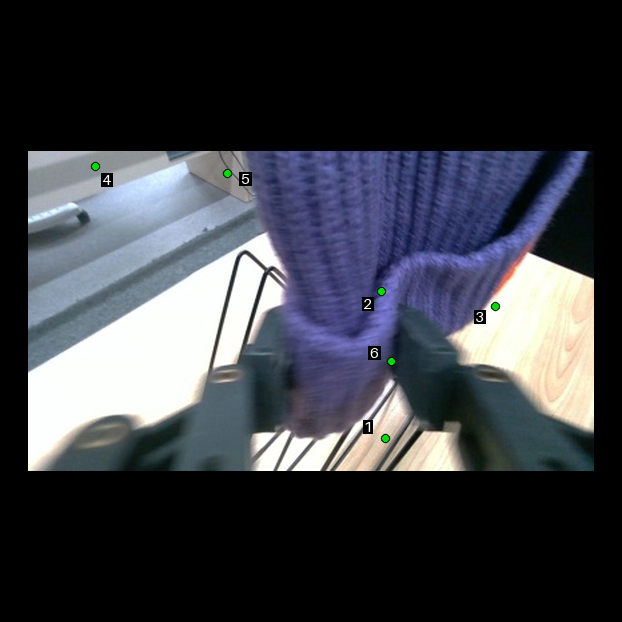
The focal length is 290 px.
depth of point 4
Its depth is about 1040 millimeters.

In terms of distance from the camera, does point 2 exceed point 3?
No.

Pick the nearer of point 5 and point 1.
That would be point 1.

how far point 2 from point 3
Estimated: 407 millimeters.

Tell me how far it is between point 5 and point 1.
Around 1679 millimeters, point to point.

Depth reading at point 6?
Somewhere near 95 millimeters.

